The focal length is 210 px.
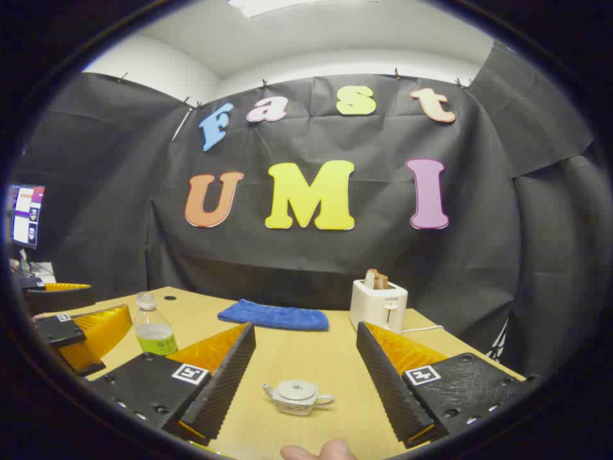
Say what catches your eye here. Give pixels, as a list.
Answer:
- teapot [297,397]

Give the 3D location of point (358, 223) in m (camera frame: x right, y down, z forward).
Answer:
(0.192, -0.026, 0.734)

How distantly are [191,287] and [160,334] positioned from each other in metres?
0.770

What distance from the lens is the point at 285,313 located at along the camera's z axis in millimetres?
645

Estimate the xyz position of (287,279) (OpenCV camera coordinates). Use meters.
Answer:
(-0.073, 0.217, 0.765)

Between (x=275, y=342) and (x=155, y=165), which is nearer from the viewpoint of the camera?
(x=275, y=342)

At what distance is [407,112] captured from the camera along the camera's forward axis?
727 mm

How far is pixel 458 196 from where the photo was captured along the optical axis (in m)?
0.617

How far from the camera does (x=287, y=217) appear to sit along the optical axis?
80.4cm

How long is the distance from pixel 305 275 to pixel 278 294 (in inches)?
5.93

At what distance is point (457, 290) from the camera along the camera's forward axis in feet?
1.945

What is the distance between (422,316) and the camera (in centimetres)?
60.7

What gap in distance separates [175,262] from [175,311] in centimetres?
41.5

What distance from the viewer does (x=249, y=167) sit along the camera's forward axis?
88.0cm

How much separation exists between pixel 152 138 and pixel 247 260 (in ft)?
3.444

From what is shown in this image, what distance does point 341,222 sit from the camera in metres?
0.750

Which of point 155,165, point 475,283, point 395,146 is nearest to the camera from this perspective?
point 475,283
